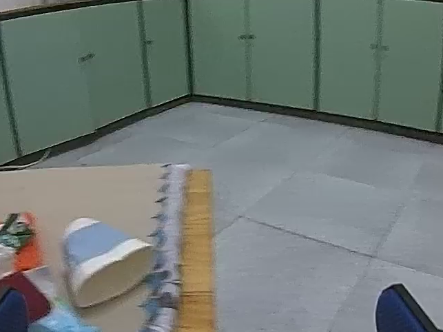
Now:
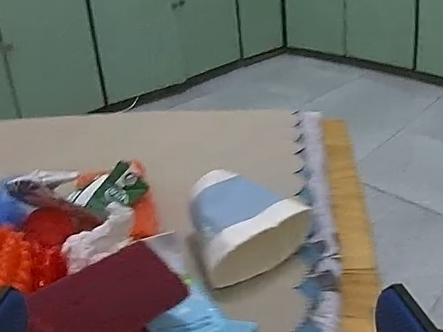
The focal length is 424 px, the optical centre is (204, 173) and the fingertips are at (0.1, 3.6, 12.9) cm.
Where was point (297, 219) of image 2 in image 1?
[140, 254]
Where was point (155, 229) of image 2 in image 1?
[36, 264]
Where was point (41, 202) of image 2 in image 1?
out of view
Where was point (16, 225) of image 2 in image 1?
out of view
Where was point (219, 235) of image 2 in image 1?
[79, 267]
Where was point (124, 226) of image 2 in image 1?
[8, 261]
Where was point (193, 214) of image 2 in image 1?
[64, 252]
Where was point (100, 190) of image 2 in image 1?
out of view
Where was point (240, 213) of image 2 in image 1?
[96, 250]
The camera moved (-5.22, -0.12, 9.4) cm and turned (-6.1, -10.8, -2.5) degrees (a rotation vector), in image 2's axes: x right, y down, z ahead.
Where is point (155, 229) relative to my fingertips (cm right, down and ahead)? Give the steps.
Same point in image 1: (36, 264)
Lens distortion: too large to triangulate
Depth: about 32.0 cm
Right of the camera = (x - centre x) * depth / focal length = (155 - 204) * 32.0 / 424 = -3.7 cm
Down from the camera = (y - centre y) * depth / focal length = (229 - 173) * 32.0 / 424 = 4.2 cm
From the fingertips = (right, down, depth) - fingertips = (-3.7, 4.2, 32.0) - (0.1, 3.6, 12.9) = (-3.8, 0.6, 19.1) cm
Is that point where the fingertips would close? no
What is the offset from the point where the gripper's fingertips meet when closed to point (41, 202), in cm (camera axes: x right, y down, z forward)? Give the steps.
Same point in image 1: out of view, so can't triangulate
Depth: about 29.9 cm
Right of the camera: about -12.2 cm
Down from the camera: about 2.2 cm
From the fingertips = (right, down, depth) - fingertips = (-12.2, 2.2, 29.9) - (0.1, 3.6, 12.9) = (-12.3, -1.4, 17.0) cm
Is that point where the fingertips would close? no
